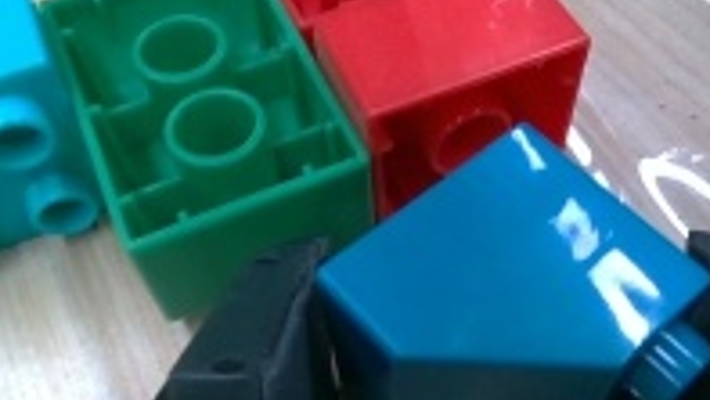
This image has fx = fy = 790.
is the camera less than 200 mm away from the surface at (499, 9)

Yes

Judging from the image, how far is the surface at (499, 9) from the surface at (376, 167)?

2.7 cm

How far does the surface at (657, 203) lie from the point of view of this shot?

12.1 cm

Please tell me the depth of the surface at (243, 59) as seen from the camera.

12.3 cm

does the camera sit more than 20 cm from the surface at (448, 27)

No

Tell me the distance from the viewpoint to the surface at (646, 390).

7.5 cm

